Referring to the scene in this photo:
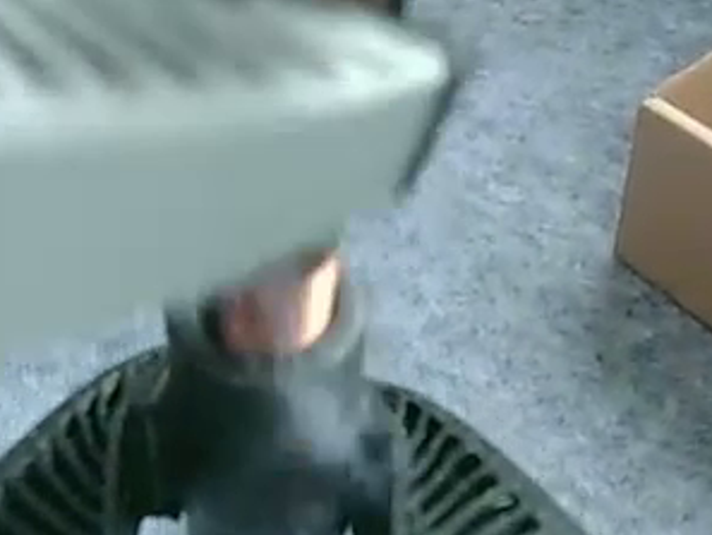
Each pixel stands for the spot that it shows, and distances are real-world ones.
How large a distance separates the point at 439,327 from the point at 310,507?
0.517 ft

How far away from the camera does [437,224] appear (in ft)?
0.959

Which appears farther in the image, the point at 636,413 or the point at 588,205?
the point at 588,205

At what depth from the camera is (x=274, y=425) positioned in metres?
0.105

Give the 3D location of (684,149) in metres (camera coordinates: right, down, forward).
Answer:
(0.073, -0.026, 0.239)

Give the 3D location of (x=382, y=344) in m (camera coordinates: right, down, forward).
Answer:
(0.006, 0.018, 0.263)

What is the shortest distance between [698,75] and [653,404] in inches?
3.07

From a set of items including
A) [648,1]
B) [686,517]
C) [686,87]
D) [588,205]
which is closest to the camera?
[686,517]

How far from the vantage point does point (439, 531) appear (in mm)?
99

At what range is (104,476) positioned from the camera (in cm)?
10.4

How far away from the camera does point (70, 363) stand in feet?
0.864

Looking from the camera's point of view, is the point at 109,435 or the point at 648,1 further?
the point at 648,1

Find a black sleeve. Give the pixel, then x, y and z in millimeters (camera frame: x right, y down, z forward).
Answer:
(267, 471), at (-9, 20, 107)

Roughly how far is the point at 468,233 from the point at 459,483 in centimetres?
18.8

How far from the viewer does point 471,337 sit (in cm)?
26.4

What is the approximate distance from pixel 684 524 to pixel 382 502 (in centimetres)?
13.5

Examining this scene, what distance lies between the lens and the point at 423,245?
0.286 metres

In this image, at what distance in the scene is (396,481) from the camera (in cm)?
10.7
